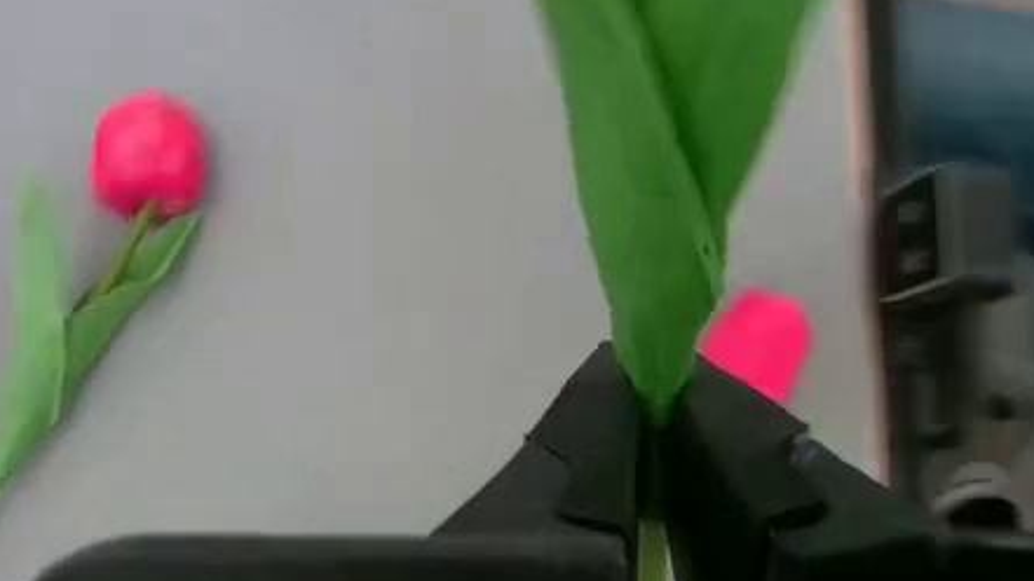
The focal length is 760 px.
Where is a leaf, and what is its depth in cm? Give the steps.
Location: (36, 359)
Opposite edges: (15, 470), (53, 206)
Span in pixels = √((53 − 15)² + (470 − 206)²) = 267 px
Physical span ≈ 8.5 cm
Depth = focal length × physical span / span in pixels = 760 × 8.5 / 267 = 24.2 cm
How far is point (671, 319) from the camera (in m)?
0.09
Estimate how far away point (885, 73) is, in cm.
32.7
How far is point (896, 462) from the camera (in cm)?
27.5
